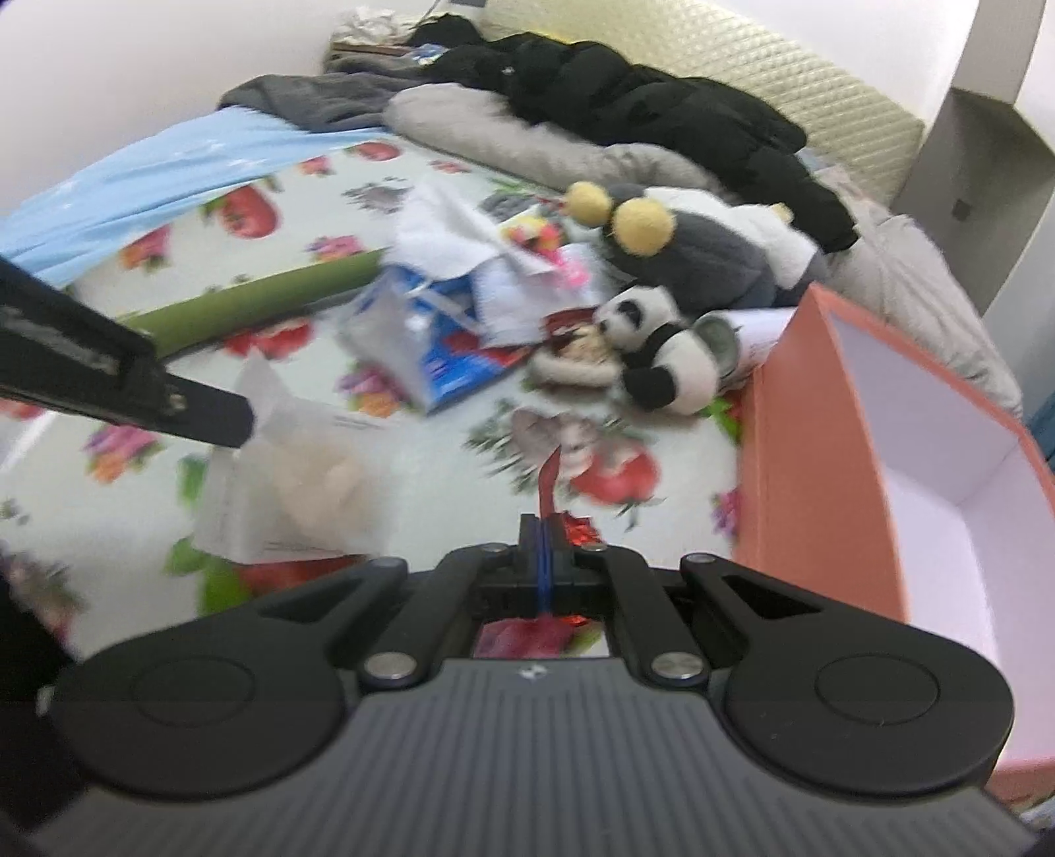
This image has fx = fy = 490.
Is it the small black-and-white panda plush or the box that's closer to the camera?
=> box
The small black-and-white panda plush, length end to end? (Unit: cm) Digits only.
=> 10.5
